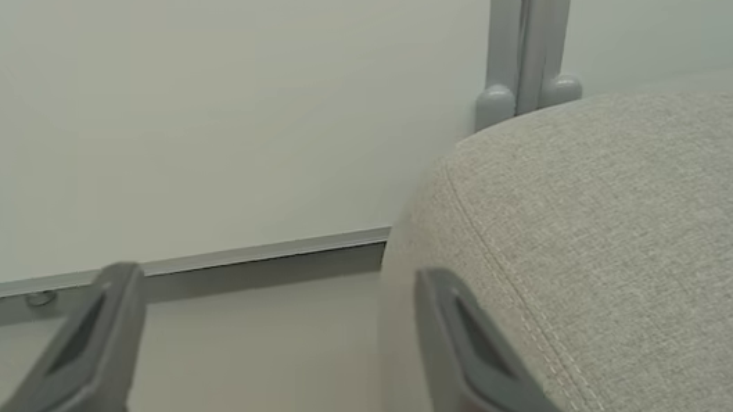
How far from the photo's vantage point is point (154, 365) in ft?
2.38

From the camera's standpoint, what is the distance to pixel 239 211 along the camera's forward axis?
750 mm

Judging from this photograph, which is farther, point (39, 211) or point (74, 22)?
point (39, 211)

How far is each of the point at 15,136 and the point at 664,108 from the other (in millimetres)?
568

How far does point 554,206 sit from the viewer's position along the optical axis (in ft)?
1.20

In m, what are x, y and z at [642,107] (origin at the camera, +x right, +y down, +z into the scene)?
(0.159, -0.057, 0.428)

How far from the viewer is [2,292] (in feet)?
2.43

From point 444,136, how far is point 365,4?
0.17 metres

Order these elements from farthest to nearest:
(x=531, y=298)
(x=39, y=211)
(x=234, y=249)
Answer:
(x=234, y=249) → (x=39, y=211) → (x=531, y=298)

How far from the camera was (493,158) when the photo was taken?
1.378 ft

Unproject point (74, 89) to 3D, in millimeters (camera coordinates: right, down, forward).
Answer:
(-286, -115, 635)

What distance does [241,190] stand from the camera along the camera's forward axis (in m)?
0.74

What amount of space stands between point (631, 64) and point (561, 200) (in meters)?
0.45

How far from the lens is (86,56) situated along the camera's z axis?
2.035 ft

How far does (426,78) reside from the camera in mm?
713

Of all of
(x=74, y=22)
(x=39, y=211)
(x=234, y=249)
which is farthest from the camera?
(x=234, y=249)

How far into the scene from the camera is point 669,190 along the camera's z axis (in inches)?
13.87

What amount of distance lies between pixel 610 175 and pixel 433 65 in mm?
362

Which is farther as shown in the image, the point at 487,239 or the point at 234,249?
the point at 234,249

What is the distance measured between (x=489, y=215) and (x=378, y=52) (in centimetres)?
34.8

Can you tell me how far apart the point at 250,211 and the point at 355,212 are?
12.1 centimetres

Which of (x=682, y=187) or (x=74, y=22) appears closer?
(x=682, y=187)

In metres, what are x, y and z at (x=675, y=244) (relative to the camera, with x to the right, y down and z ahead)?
(0.134, 0.018, 0.322)
